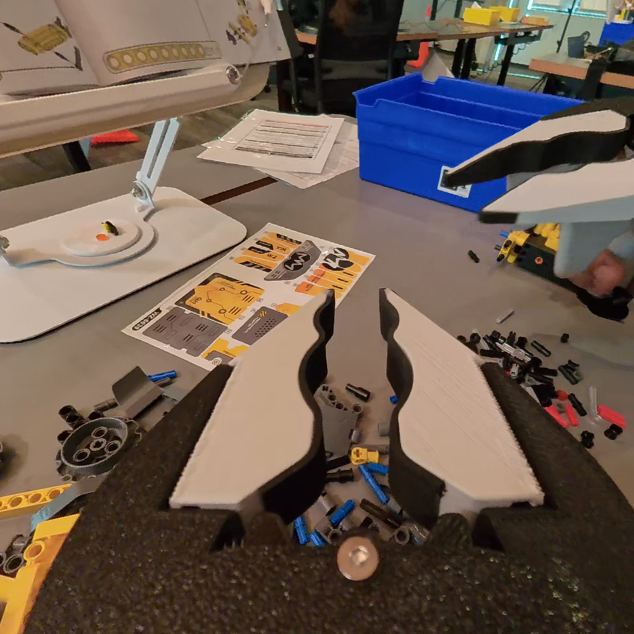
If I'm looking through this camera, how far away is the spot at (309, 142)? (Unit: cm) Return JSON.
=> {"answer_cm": 61.2}
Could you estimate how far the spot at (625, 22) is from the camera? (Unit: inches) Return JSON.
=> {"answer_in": 65.6}
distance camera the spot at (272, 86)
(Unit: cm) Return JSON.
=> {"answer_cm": 382.9}
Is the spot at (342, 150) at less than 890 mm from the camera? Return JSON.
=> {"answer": true}
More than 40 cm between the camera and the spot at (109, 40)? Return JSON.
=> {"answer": false}
